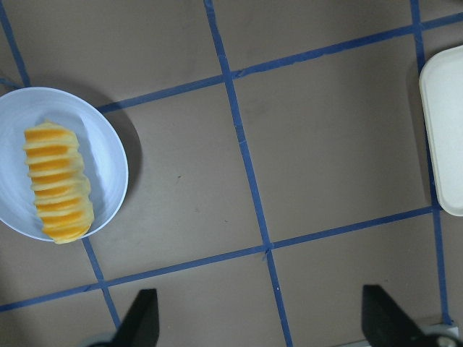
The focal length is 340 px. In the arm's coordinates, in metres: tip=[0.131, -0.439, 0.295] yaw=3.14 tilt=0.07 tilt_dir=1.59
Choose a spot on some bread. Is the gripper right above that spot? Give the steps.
Bread: at (58, 181)
Where the gripper would land: (241, 175)
Error right in the image ≈ -0.220 m
Error up in the image ≈ 0.007 m
Image right, in the arm's axes = (cos(yaw), sin(yaw)) = (cos(3.14), sin(3.14)) = (-1.000, 0.002)
Image up, in the arm's axes = (-sin(yaw), cos(yaw)) = (-0.002, -1.000)
Move = error right × image right + error up × image up = -0.220 × (-1.000, 0.002) + 0.007 × (-0.002, -1.000) = (0.220, -0.007) m
Target = tip + move = (0.131, -0.439) + (0.220, -0.007) = (0.351, -0.446) m
Distance to move = √(0.220² + (-0.007)²) = 0.220 m
Lined up (within 0.02 m)? 0.220 ≥ 0.02, so no
